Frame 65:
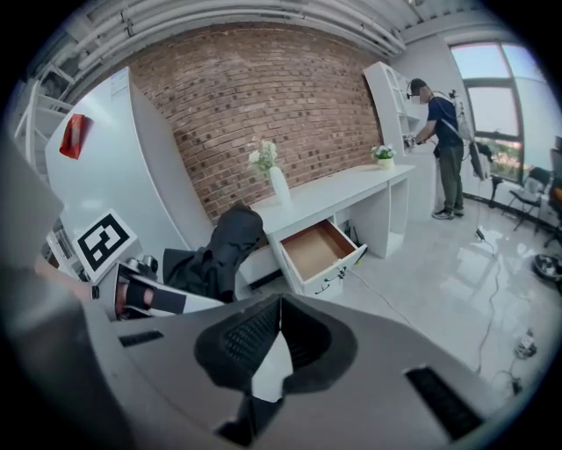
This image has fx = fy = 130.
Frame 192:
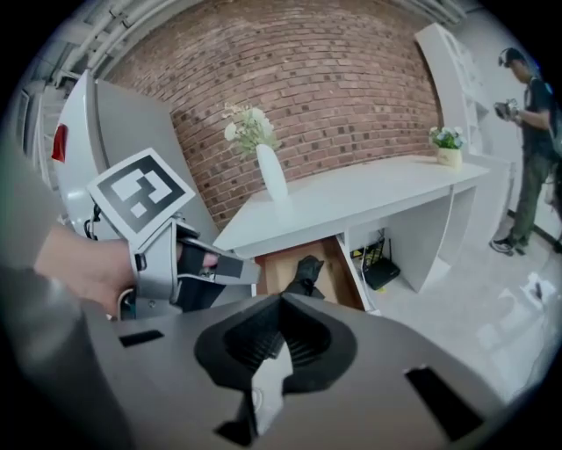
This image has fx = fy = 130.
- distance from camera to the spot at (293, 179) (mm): 802
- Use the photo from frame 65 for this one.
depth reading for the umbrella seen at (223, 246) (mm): 174
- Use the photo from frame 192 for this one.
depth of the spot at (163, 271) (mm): 67
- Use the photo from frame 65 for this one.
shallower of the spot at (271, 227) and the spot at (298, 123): spot at (271, 227)
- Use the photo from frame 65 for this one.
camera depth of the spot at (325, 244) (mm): 685
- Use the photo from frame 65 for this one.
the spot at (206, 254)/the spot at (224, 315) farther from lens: spot at (206, 254)
